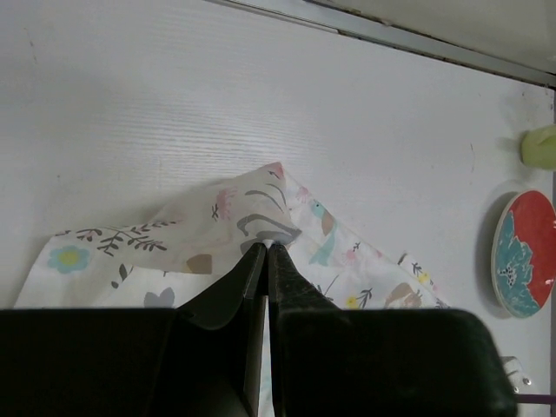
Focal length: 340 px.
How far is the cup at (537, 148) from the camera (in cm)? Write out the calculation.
Physical size: about 6.5 cm
Edges: (537, 129), (537, 168)
Apparent size = 168 - 129 = 39 px
Distance = focal length * physical size / apparent size = 340 * 6.5 / 39 = 56.7 cm
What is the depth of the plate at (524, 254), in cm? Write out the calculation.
Physical size: about 21.0 cm
Edges: (523, 192), (523, 317)
Apparent size = 317 - 192 = 125 px
Distance = focal length * physical size / apparent size = 340 * 21.0 / 125 = 57.1 cm
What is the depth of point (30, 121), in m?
0.245
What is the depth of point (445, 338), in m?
0.032
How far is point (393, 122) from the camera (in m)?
0.427
